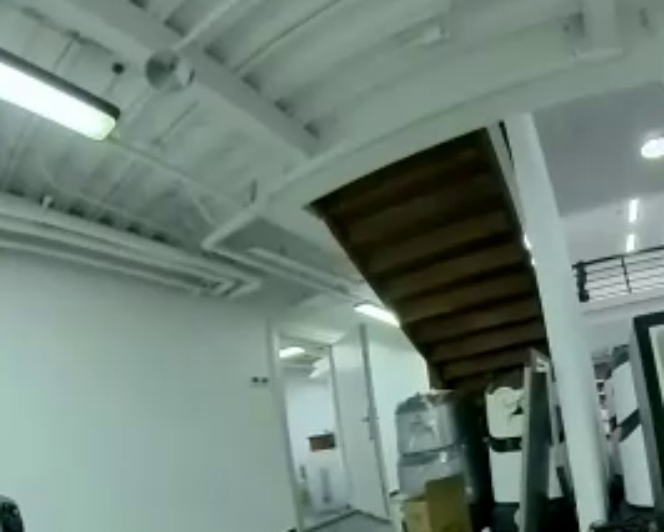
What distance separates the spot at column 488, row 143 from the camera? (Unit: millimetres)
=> 3076 millimetres
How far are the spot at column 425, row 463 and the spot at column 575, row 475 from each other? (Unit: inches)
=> 70.1 inches
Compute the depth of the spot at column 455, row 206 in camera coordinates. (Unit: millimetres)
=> 3463 millimetres
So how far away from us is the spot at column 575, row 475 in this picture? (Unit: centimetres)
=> 154.1 centimetres
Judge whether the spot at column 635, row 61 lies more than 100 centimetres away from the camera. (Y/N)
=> Y
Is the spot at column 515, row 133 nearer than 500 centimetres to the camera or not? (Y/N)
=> Y
